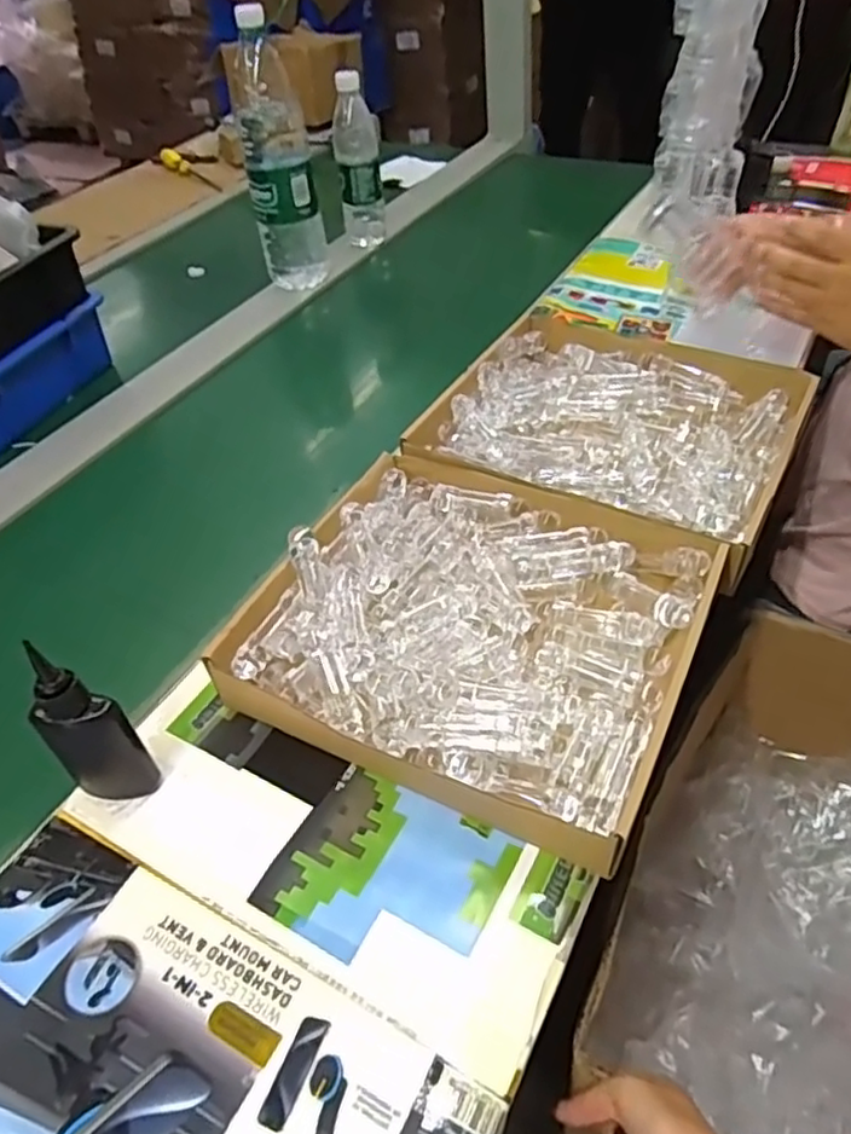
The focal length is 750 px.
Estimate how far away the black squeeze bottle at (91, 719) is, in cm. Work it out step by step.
Endpoints: (23, 640), (143, 796)
Real size ≈ 12.4 cm
Size in pixels = √((143 − 23)² + (796 − 640)²) = 197 px
Distance from the camera = focal length × real size / size in pixels = 750 × 12.4 / 197 = 47.2 cm
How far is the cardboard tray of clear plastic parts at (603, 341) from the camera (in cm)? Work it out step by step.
Endpoints: (420, 414), (749, 560)
Real size ≈ 35.0 cm
Size in pixels = √((749 − 420)² + (560 − 414)²) = 360 px
Distance from the camera = focal length × real size / size in pixels = 750 × 35.0 / 360 = 72.9 cm
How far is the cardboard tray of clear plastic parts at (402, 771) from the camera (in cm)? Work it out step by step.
Endpoints: (213, 638), (639, 810)
Real size ≈ 34.3 cm
Size in pixels = √((639 − 213)² + (810 − 638)²) = 459 px
Distance from the camera = focal length × real size / size in pixels = 750 × 34.3 / 459 = 56.0 cm
